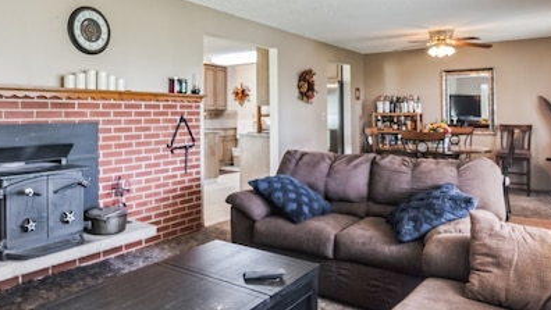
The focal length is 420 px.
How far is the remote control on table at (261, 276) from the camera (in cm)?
188.1
